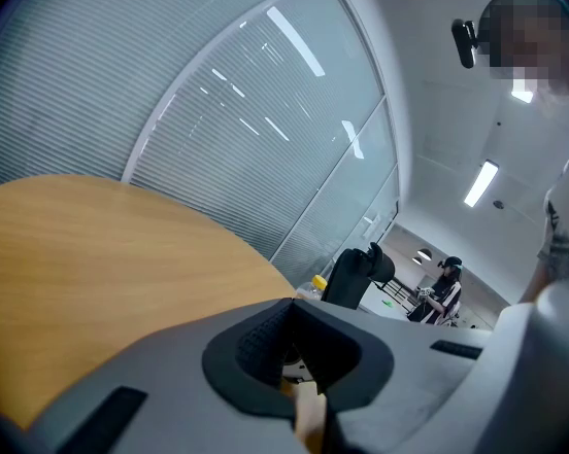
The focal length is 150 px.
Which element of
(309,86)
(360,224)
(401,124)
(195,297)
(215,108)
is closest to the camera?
(195,297)

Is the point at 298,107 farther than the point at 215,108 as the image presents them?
Yes

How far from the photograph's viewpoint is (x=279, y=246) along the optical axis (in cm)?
129.0

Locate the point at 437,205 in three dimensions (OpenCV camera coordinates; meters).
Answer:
(3.353, -0.470, 2.534)

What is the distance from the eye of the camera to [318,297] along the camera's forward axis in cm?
40.4

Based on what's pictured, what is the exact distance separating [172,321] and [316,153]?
1.098 meters

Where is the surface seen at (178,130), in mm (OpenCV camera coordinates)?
(-448, -404, 524)

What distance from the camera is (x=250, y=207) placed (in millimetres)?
939

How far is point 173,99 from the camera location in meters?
0.441

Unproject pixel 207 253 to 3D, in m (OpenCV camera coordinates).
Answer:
(-0.256, 0.090, 0.490)

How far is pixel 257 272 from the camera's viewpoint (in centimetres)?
58.0

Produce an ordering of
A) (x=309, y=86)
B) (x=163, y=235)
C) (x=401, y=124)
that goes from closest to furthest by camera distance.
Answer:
(x=163, y=235) → (x=309, y=86) → (x=401, y=124)

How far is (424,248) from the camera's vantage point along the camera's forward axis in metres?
3.259

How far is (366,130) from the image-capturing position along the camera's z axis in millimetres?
1103

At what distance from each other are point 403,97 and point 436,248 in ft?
10.033

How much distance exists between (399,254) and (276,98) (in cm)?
529.0

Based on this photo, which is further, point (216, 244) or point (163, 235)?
point (216, 244)

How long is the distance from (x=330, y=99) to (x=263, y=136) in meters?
0.524

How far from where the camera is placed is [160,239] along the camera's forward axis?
0.392 metres

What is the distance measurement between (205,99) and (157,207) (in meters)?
0.489

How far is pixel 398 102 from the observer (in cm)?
107.9

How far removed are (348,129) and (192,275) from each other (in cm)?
130.1

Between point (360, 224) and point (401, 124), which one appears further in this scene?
point (360, 224)
